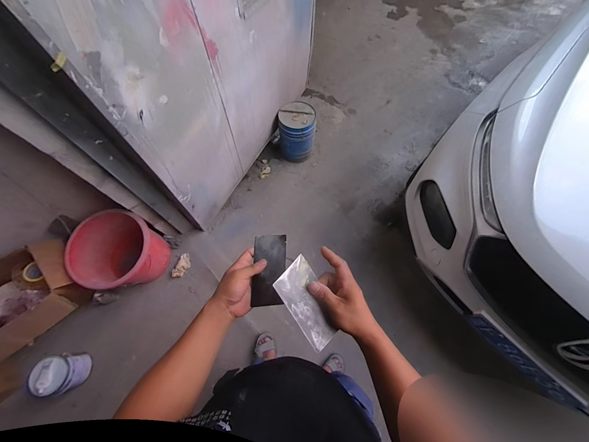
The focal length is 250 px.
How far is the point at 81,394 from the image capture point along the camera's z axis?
1204 millimetres

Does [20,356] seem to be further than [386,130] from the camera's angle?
No

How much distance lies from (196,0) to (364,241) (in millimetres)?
1457

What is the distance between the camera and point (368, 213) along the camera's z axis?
184.8 centimetres

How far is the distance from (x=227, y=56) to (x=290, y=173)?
3.236 ft

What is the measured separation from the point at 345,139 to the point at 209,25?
4.629 ft

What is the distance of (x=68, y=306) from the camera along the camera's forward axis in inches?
43.76

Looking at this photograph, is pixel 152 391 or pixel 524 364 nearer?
pixel 152 391

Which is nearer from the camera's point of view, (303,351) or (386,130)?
(303,351)

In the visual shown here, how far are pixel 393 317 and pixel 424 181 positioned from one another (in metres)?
0.835

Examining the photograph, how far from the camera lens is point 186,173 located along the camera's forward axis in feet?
3.708

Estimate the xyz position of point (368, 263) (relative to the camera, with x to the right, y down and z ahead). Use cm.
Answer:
(49.3, 28.6, 165.2)

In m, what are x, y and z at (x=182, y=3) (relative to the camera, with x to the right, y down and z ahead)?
(-0.355, -0.689, 0.786)

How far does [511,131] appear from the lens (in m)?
0.909

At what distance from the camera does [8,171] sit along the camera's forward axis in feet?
2.753

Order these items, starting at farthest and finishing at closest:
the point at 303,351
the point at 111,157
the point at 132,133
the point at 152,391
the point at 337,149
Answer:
the point at 337,149 → the point at 303,351 → the point at 111,157 → the point at 132,133 → the point at 152,391

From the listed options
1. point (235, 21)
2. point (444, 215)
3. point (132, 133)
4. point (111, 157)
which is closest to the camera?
point (132, 133)

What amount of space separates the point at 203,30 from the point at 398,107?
1.939 metres

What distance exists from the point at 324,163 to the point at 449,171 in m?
1.044

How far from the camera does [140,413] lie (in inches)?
14.11

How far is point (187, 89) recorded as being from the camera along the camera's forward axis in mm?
937

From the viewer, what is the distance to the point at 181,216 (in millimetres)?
1410

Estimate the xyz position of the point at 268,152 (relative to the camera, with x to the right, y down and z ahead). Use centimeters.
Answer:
(-21.8, -56.8, 205.0)
